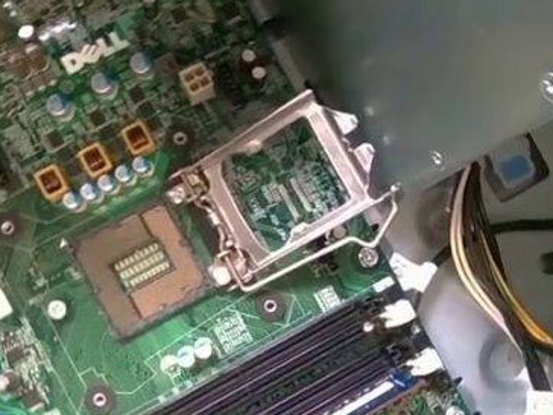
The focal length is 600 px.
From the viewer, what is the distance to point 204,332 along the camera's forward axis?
23.1 centimetres

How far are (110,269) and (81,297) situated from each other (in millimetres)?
16

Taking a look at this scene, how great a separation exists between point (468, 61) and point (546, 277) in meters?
0.15

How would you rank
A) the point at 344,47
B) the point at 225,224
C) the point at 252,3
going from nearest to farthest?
the point at 344,47, the point at 225,224, the point at 252,3

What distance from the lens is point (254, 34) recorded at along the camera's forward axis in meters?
0.25

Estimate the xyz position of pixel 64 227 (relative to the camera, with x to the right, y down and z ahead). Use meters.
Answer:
(-0.083, 0.008, 0.232)

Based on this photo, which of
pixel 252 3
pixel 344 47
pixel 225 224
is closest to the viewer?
pixel 344 47

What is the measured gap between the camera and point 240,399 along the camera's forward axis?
8.74 inches

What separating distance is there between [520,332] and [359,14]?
142 mm

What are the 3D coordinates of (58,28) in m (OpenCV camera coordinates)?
(-0.086, -0.070, 0.243)

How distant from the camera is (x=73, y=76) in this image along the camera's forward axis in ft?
0.79

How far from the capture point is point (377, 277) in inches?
9.44

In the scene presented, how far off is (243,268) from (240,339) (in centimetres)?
2.8

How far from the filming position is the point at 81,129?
23.8 cm

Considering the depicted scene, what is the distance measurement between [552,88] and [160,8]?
0.17 meters

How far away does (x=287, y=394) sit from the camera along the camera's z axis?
22.5 centimetres

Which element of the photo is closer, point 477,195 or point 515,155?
point 477,195

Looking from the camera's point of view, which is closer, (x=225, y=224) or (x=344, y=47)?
(x=344, y=47)

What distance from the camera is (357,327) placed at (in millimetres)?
230

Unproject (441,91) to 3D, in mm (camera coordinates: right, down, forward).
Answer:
(42, -29, 160)

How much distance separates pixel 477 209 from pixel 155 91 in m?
0.14

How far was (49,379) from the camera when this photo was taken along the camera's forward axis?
0.22 meters
